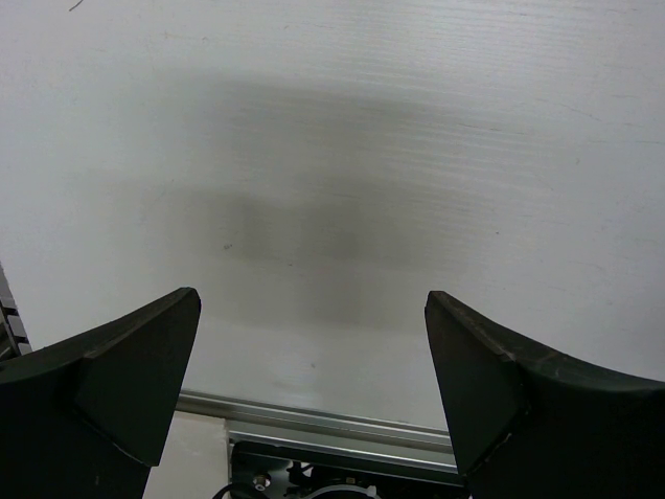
Estimate the distance from the camera to the spot at pixel column 132, row 209. Use inches.
Answer:
9.3 inches
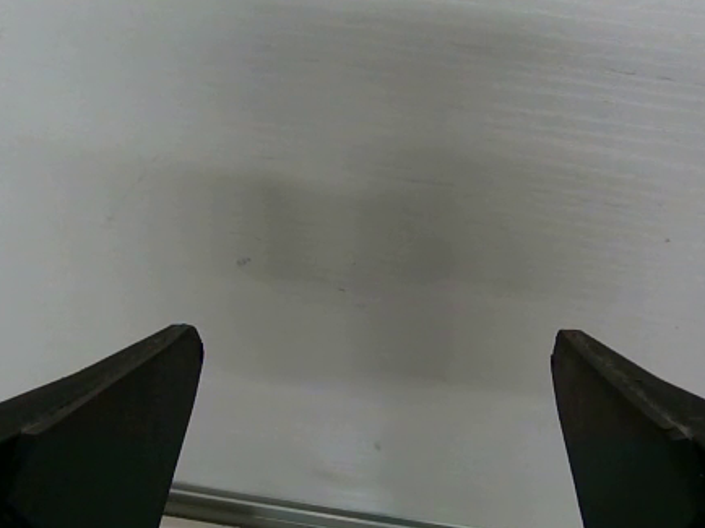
Estimate the distance from the camera to the spot at pixel column 611, row 400. Use inches.
Answer:
4.2 inches
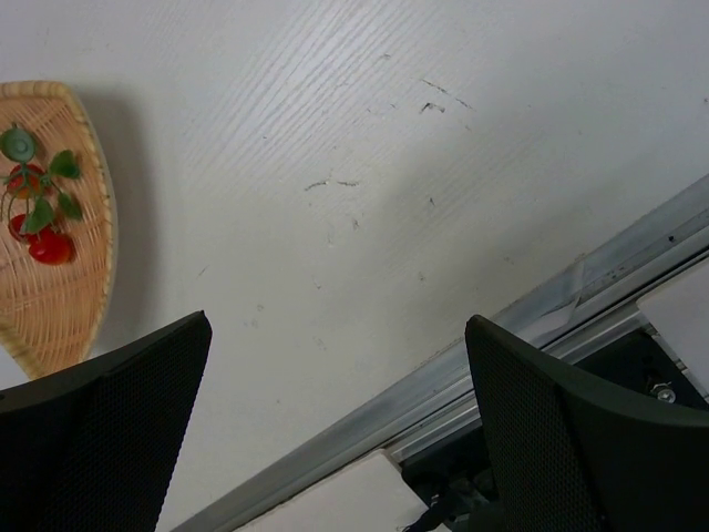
Estimate the distance from the camera to the spot at pixel column 513, row 275. Use inches.
Answer:
10.4 inches
